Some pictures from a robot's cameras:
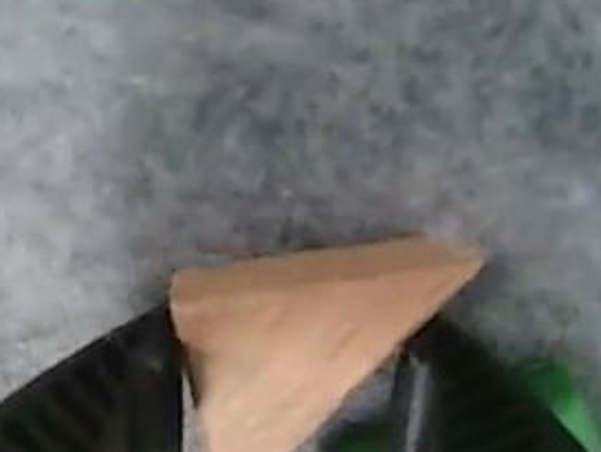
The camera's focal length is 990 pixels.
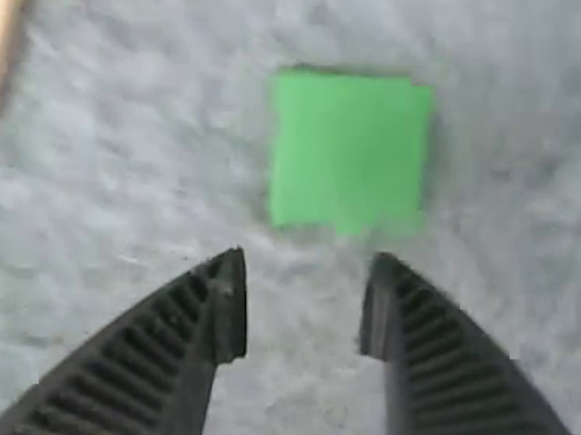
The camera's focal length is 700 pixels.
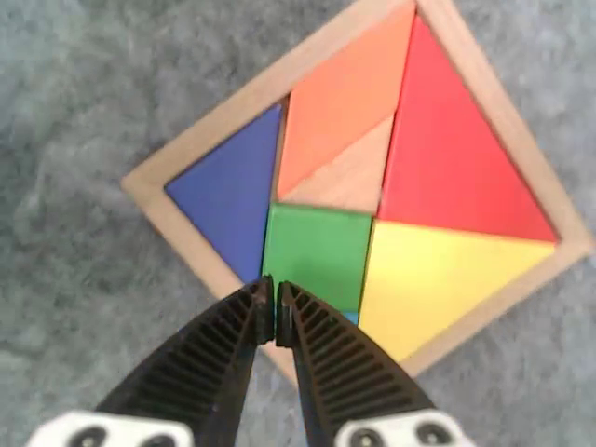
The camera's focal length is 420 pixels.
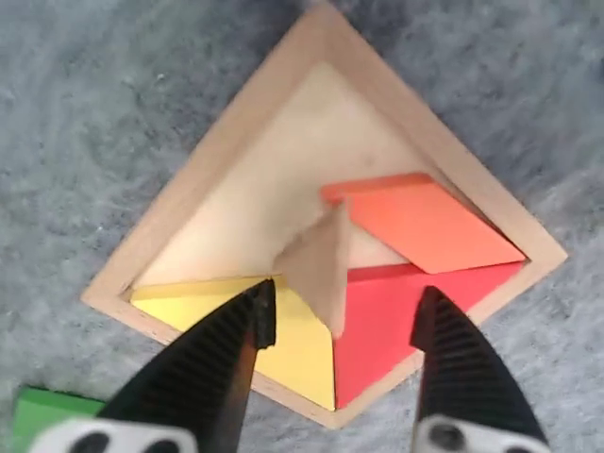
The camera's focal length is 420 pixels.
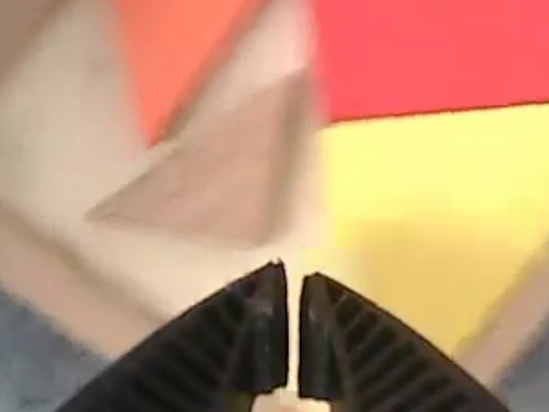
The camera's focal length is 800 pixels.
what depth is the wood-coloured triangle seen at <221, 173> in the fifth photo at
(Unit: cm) 15.9 centimetres, roughly.
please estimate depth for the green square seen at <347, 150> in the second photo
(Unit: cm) The camera is 16.5 centimetres from the green square seen at <347, 150> in the second photo.
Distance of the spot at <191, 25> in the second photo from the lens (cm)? Its depth is about 15.6 centimetres.
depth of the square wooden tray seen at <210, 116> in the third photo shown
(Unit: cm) 13.8 centimetres or so.
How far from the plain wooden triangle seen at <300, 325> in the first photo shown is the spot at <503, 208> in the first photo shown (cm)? 2.6 centimetres or so.
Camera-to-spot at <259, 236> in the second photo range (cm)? Roughly 17.4 centimetres.
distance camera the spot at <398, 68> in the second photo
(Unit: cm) It's roughly 16.2 centimetres from the lens.
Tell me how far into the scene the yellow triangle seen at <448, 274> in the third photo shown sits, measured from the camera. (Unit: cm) About 15.1 centimetres from the camera.
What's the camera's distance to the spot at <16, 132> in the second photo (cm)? I'd estimate 16.2 centimetres.
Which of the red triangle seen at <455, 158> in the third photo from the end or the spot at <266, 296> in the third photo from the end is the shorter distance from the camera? I'd say the spot at <266, 296> in the third photo from the end.
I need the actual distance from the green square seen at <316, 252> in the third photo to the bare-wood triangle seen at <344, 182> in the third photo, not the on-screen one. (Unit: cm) Around 2.6 centimetres.
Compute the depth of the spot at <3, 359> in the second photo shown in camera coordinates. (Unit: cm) Approximately 18.2 centimetres.
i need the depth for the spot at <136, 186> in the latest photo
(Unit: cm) Its depth is about 16.1 centimetres.
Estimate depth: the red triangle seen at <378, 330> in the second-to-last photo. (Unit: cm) 16.6 centimetres, roughly.
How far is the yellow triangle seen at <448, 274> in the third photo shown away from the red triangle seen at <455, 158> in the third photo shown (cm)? I'd say 4.1 centimetres.
